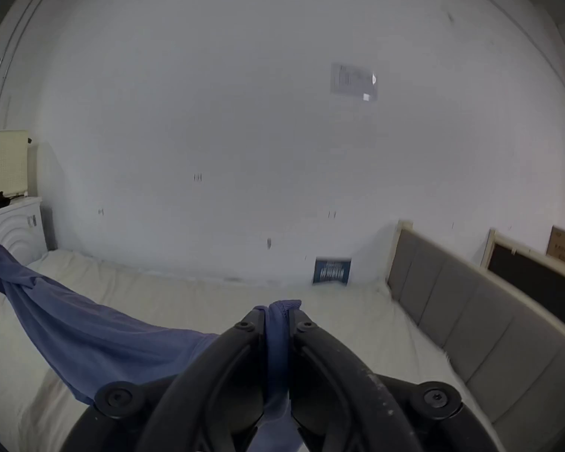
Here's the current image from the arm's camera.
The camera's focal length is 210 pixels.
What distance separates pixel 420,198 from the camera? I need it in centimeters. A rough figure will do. about 92 centimeters
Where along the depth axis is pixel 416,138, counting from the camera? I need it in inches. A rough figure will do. about 33 inches
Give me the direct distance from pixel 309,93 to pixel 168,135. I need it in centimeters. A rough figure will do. about 67 centimeters
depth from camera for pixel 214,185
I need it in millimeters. about 896 millimeters
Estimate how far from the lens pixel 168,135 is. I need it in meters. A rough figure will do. about 0.83 meters
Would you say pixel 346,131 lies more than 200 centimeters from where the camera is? nope
